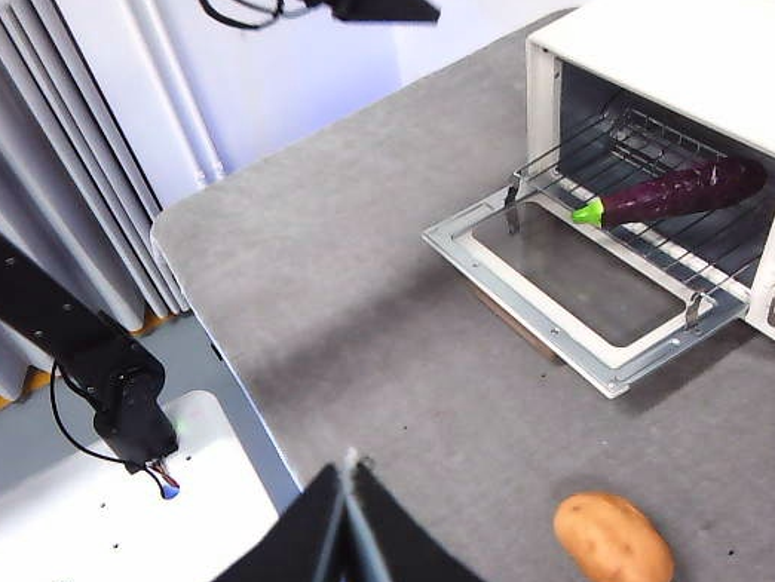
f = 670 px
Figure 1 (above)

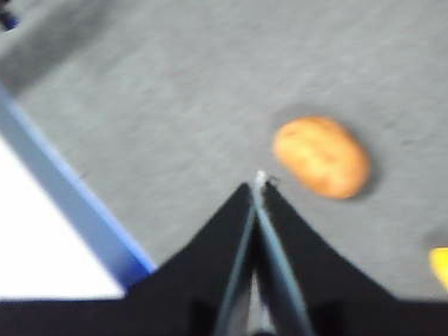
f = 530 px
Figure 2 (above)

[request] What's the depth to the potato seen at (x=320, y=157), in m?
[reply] Approximately 0.470 metres
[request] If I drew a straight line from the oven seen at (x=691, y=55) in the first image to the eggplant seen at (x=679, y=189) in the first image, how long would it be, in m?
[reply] Approximately 0.113 metres
